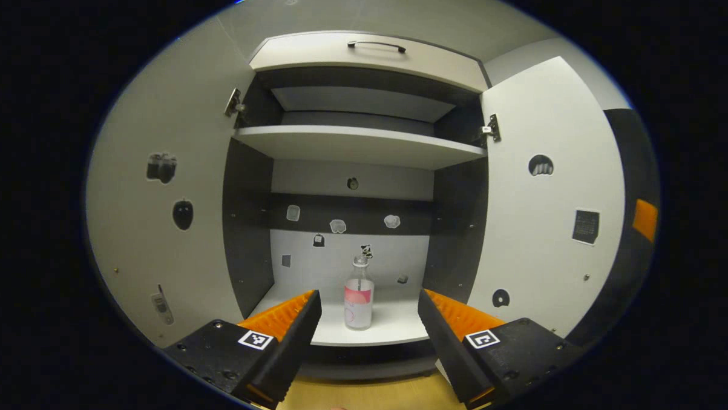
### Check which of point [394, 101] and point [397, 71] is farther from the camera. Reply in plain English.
For point [394, 101] versus point [397, 71], the deeper object is point [394, 101].

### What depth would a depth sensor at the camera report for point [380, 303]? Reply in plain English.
From the viewpoint of this photo, point [380, 303] is 49.5 cm away.

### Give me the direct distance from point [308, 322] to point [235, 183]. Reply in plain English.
From point [308, 322] to point [235, 183] it is 32.1 cm.

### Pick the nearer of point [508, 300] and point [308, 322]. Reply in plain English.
Between point [508, 300] and point [308, 322], the one closer to the camera is point [308, 322].

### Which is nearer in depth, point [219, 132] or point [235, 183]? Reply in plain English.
Between point [219, 132] and point [235, 183], the one closer to the camera is point [219, 132].

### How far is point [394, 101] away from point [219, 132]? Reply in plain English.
Going straight from point [394, 101] to point [219, 132] covers 41.6 cm.

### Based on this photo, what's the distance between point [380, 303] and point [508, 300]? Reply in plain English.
The distance separating point [380, 303] and point [508, 300] is roughly 37.3 cm.

